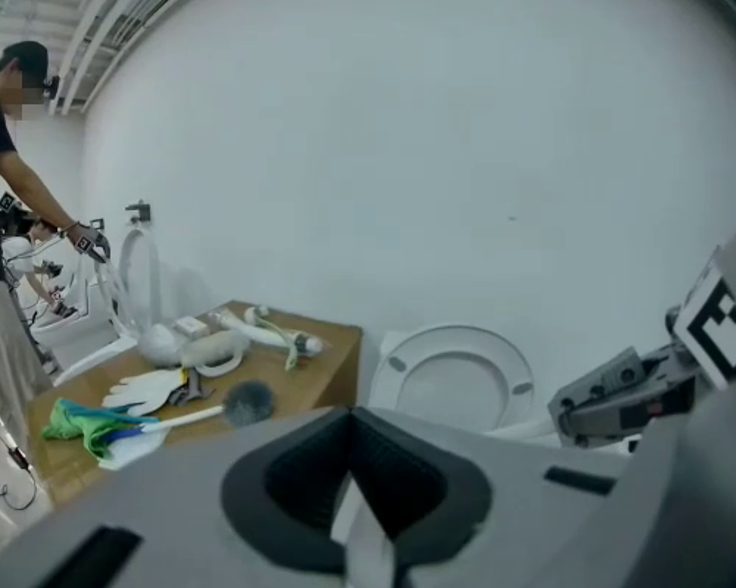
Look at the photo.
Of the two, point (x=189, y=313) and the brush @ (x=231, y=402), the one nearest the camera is the brush @ (x=231, y=402).
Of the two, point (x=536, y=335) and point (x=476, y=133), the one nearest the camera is point (x=476, y=133).
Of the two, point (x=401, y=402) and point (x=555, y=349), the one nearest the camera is point (x=401, y=402).
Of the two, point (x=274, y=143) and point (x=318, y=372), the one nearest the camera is point (x=318, y=372).
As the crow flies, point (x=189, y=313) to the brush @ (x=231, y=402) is 38.5 inches.
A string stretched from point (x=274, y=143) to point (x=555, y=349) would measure 43.6 inches.
